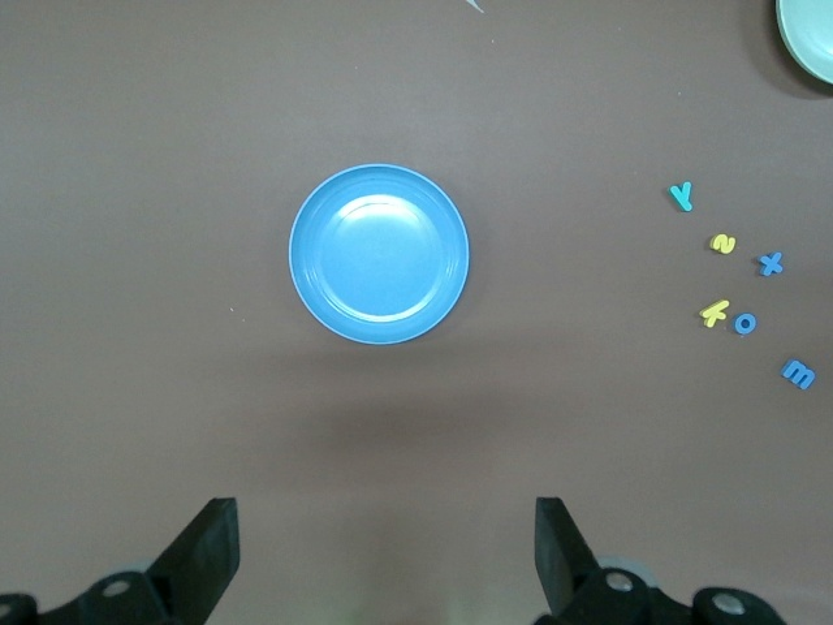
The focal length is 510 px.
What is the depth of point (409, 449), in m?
0.62
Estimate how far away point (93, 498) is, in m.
0.62
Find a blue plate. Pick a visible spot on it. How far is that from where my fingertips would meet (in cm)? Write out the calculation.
Where the fingertips would meet: at (388, 509), depth: about 16.4 cm
Blue plate: at (378, 241), depth: about 56.8 cm
Forward = object depth - fingertip depth = 56.8 - 16.4 = 40.4 cm
Right of the fingertips: about -3.7 cm
Down from the fingertips: about -14.8 cm
Total distance = sqrt(forward^2 + right^2 + down^2) = sqrt(40.4^2 + (-3.7)^2 + (-14.8)^2) = 43.2 cm
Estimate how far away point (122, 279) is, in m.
0.58
